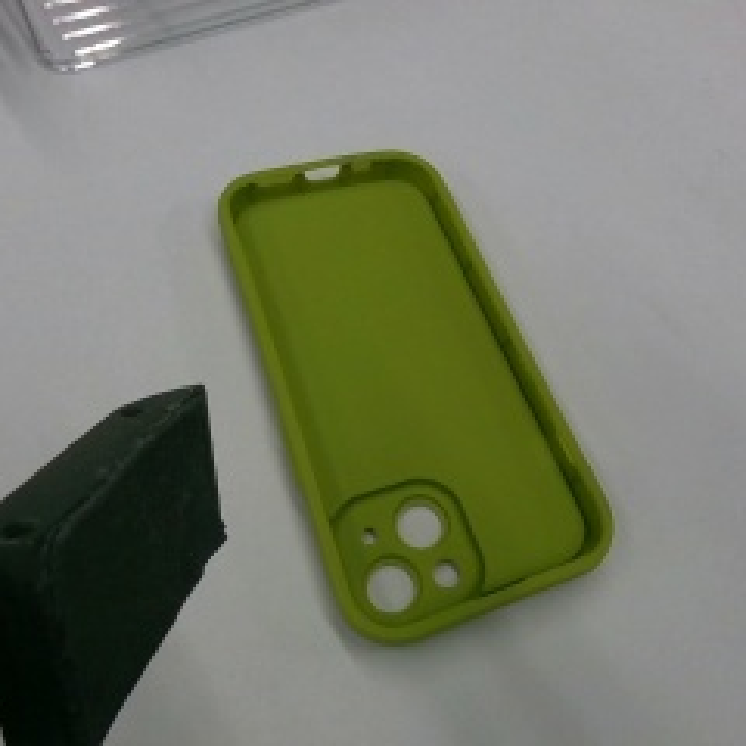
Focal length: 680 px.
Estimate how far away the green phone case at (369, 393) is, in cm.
20.6
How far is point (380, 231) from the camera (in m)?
0.231
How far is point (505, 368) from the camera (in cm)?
21.2
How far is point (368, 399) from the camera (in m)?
0.199
